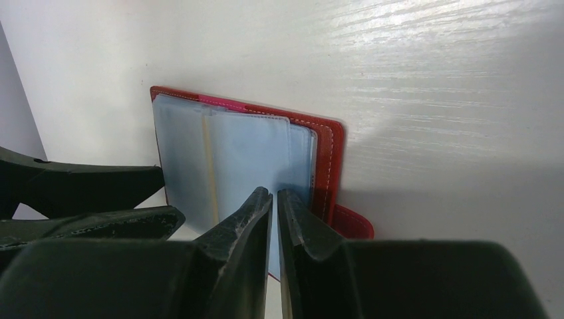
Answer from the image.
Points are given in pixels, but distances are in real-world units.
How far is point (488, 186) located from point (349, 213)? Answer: 5.8 centimeters
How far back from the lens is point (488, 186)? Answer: 10.1 centimeters
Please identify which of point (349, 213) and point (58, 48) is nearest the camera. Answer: point (349, 213)
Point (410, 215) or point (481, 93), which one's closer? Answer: point (481, 93)
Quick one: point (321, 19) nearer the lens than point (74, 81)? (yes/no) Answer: yes
